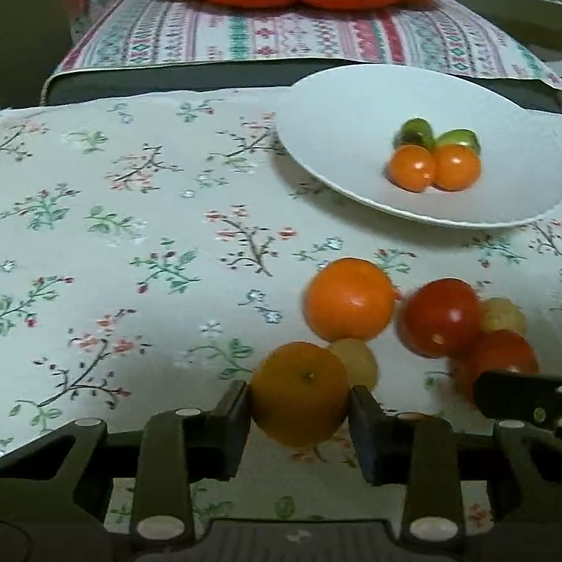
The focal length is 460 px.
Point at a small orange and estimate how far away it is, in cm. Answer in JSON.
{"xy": [298, 394], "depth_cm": 14.3}
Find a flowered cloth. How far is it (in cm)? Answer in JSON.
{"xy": [76, 235], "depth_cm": 26.8}
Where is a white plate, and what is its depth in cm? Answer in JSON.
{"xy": [343, 123], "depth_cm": 33.3}
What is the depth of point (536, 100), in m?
0.429
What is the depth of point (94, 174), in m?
0.307
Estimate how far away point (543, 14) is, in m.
1.545
